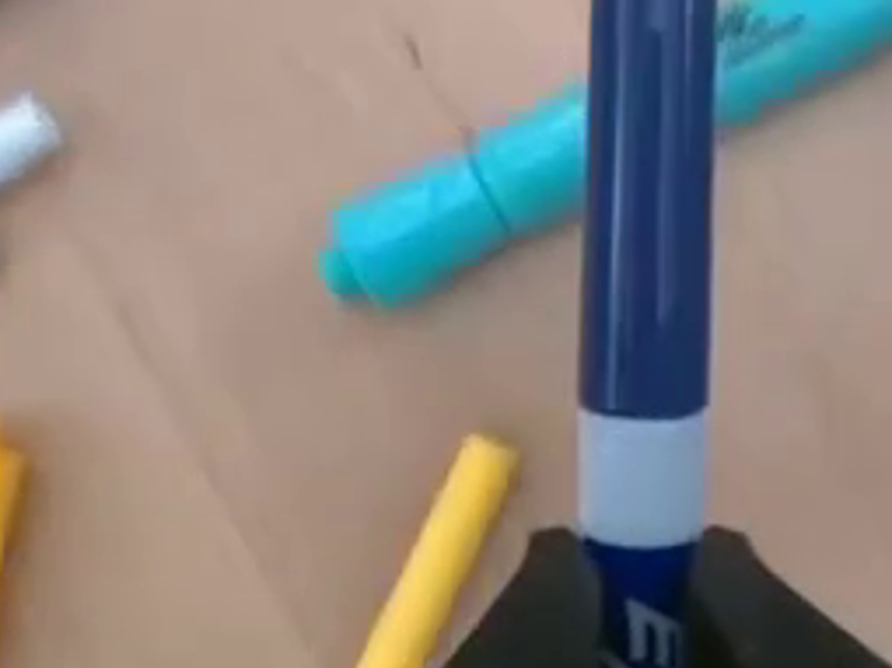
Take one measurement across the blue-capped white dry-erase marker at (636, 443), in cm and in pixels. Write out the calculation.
Real size ≈ 1.1 cm
Edges: (577, 442), (703, 446)
Size in the image = √((703 − 577)² + (446 − 442)²) = 126 px
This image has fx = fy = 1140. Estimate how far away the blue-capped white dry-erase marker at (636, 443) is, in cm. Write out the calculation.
Depth = focal length × real size / size in the image = 1140 × 1.1 / 126 = 10.0 cm
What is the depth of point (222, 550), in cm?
19.0
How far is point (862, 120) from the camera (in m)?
0.18
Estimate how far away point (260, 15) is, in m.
0.19
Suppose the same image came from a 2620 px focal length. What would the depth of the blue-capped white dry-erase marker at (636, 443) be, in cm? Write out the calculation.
Depth = focal length × real size / size in the image = 2620 × 1.1 / 126 = 22.9 cm
